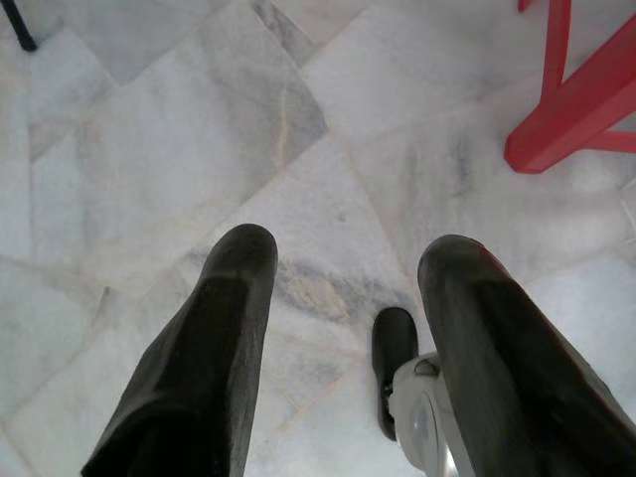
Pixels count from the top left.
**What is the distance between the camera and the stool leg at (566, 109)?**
19.4 inches

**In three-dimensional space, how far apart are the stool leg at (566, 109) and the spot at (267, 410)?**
23.2 inches

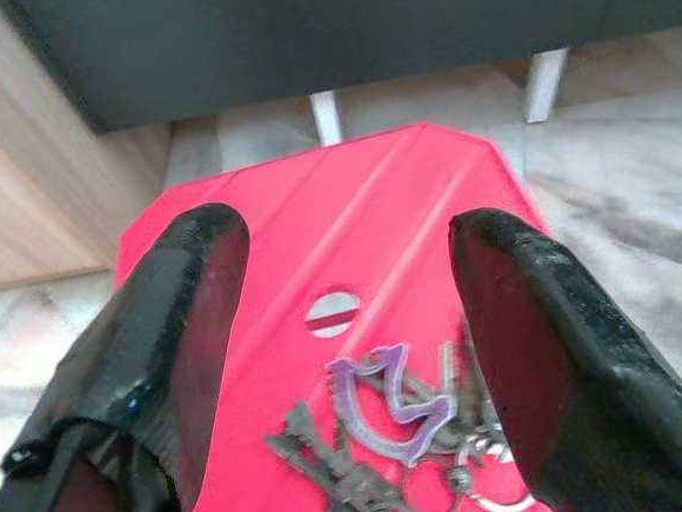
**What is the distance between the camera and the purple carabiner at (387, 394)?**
8.2 inches

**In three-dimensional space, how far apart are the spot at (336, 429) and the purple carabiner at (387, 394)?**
1.0 inches

